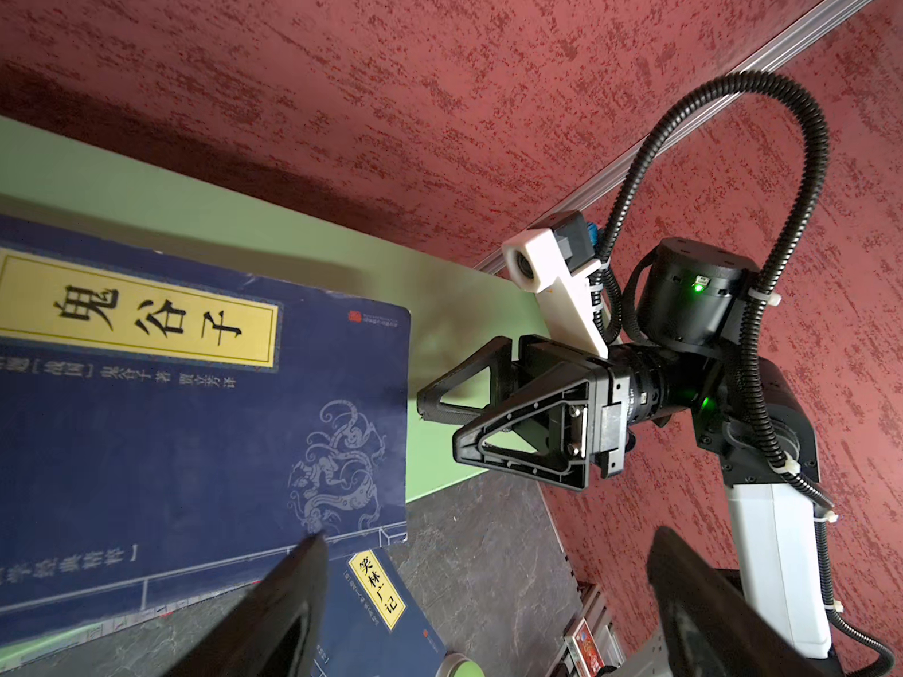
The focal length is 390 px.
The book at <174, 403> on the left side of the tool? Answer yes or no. Yes.
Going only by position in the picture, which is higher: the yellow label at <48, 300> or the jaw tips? In the picture, the yellow label at <48, 300> appears higher than the jaw tips.
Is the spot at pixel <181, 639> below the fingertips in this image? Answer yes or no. Yes.
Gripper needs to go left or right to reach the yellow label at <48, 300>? Left.
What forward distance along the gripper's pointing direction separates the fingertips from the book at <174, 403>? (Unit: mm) I'd say 68 millimeters.
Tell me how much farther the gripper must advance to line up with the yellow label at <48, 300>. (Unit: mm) 68 millimeters along the approach axis.
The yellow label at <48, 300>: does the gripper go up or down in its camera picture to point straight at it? Should be up.
